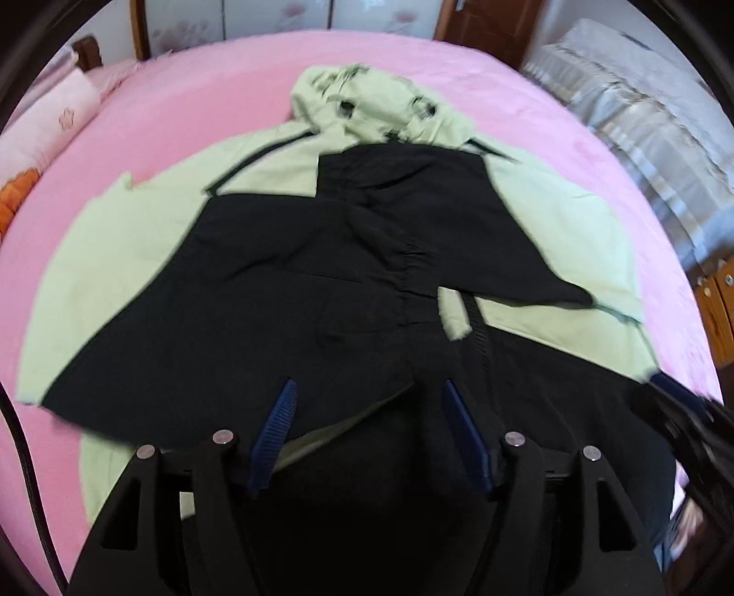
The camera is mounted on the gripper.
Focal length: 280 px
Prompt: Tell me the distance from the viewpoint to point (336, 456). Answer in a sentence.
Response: The distance from the camera to point (336, 456) comes out to 13 centimeters.

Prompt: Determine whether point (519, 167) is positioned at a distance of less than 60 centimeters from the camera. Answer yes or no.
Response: Yes.

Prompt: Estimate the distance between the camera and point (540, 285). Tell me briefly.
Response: Point (540, 285) sits 20 centimeters from the camera.

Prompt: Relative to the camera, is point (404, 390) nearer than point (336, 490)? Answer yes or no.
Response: No.

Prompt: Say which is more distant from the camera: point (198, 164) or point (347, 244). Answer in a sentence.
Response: Of point (198, 164) and point (347, 244), the one with the larger depth is point (198, 164).

